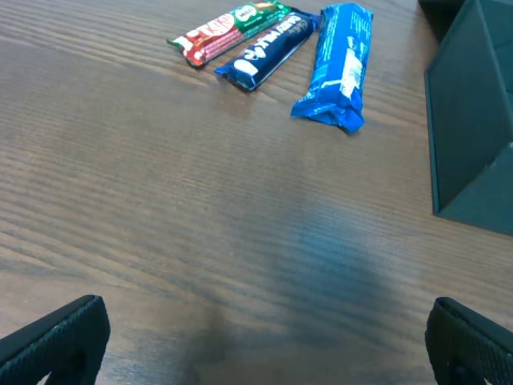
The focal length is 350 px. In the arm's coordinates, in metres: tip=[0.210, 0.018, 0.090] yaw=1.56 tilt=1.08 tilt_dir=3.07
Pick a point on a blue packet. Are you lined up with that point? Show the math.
Blue packet: pixel (248, 69)
Where the gripper would land if lowered straight down: (236, 373)
Offset right in the picture ≈ -0.004 m
Offset up in the picture ≈ 0.224 m
Picture right, in the arm's axes = (cos(yaw), sin(yaw)) = (cos(1.56), sin(1.56)) = (0.011, 1.000)
Picture up, in the arm's axes = (-sin(yaw), cos(yaw)) = (-1.000, 0.011)
Move = offset right · picture right + offset up · picture up = -0.004 · (0.011, 1.000) + 0.224 · (-1.000, 0.011) = (-0.224, -0.002) m
New position = tip + move = (0.210, 0.018) + (-0.224, -0.002) = (-0.014, 0.016) m
Length of the move = √((-0.224)² + (-0.002)²) = 0.224 m
Lined up (within 0.02 m)? 0.224 ≥ 0.02, so no
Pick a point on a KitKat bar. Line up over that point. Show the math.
KitKat bar: pixel (205, 42)
Where the gripper would land if lowered straight down: (236, 373)
Offset right in the picture ≈ -0.044 m
Offset up in the picture ≈ 0.259 m
Picture right, in the arm's axes = (cos(yaw), sin(yaw)) = (cos(1.56), sin(1.56)) = (0.011, 1.000)
Picture up, in the arm's axes = (-sin(yaw), cos(yaw)) = (-1.000, 0.011)
Move = offset right · picture right + offset up · picture up = -0.044 · (0.011, 1.000) + 0.259 · (-1.000, 0.011) = (-0.259, -0.041) m
New position = tip + move = (0.210, 0.018) + (-0.259, -0.041) = (-0.049, -0.023) m
Length of the move = √((-0.259)² + (-0.041)²) = 0.262 m
Lined up to begin with (within 0.02 m)? 0.262 ≥ 0.02, so no
